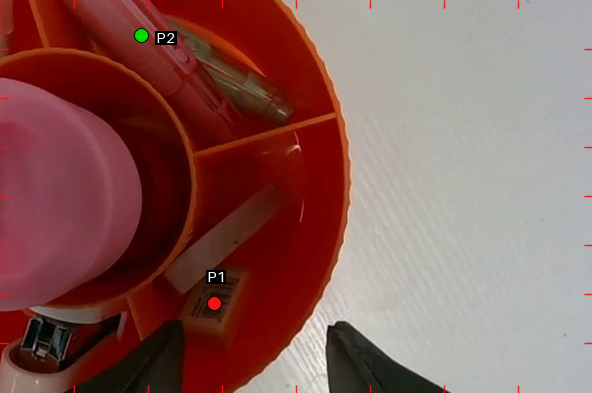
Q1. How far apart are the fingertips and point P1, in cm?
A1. 2.7cm

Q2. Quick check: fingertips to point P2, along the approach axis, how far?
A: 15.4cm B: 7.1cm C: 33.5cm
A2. B: 7.1cm

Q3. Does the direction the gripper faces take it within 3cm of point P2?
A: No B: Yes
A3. A: No

